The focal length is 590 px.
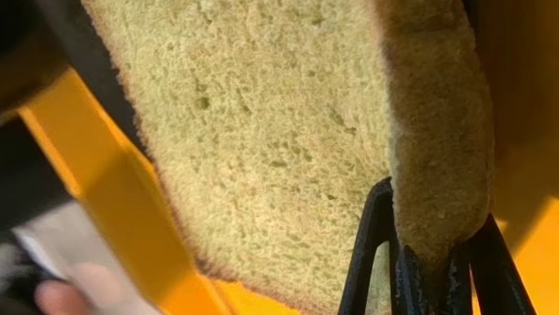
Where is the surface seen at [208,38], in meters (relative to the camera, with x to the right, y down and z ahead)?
(-0.017, -0.029, 0.155)

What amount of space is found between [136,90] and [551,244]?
0.135 metres

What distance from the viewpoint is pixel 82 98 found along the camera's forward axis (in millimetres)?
315

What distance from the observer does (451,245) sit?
9.8 centimetres

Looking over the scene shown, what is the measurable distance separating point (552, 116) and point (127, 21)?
126 millimetres

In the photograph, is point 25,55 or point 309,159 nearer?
point 309,159

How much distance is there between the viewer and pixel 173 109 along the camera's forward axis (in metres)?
0.184

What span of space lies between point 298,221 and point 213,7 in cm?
5.8

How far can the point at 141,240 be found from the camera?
1.091 feet

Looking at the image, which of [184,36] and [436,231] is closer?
[436,231]

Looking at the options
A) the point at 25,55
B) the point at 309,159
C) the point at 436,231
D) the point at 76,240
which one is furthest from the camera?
the point at 76,240

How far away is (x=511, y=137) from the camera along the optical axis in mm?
118

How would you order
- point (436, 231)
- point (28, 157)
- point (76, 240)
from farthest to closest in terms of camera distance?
point (76, 240) > point (28, 157) > point (436, 231)

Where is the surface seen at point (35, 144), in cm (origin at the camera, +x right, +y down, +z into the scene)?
(-15.2, -0.7, 40.0)

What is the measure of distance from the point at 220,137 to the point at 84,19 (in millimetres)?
73

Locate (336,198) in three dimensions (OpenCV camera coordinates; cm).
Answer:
(1.4, 1.0, 14.3)

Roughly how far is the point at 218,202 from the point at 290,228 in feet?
0.105

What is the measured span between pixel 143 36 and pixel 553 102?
0.119 meters

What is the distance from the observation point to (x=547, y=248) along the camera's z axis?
123mm

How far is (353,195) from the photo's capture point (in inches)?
5.37

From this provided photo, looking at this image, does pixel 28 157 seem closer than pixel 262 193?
No

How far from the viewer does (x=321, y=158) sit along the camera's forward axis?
14.0 centimetres

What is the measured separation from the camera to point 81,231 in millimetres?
456
